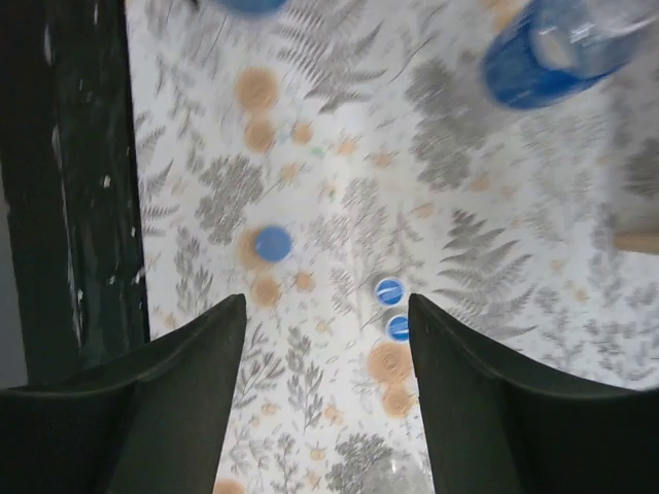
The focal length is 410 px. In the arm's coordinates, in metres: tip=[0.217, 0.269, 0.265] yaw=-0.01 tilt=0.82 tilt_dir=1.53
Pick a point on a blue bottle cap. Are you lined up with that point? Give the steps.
Blue bottle cap: pixel (389, 290)
Where the gripper would land if lowered vertically: (319, 259)
Offset right in the picture ≈ 0.065 m
Offset up in the picture ≈ -0.028 m
Picture right, in the arm's axes = (cos(yaw), sin(yaw)) = (cos(-0.01), sin(-0.01)) = (1.000, -0.010)
Picture up, in the arm's axes = (-sin(yaw), cos(yaw)) = (0.010, 1.000)
Move = offset right * picture right + offset up * picture up = 0.065 * (1.000, -0.010) + (-0.028) * (0.010, 1.000) = (0.065, -0.029) m
Goal = tip + move = (0.217, 0.269) + (0.065, -0.029) = (0.282, 0.240) m
Distance to move = sqrt(0.065^2 + (-0.029)^2) = 0.071 m
Lined up (within 0.02 m)? 0.071 >= 0.02, so no
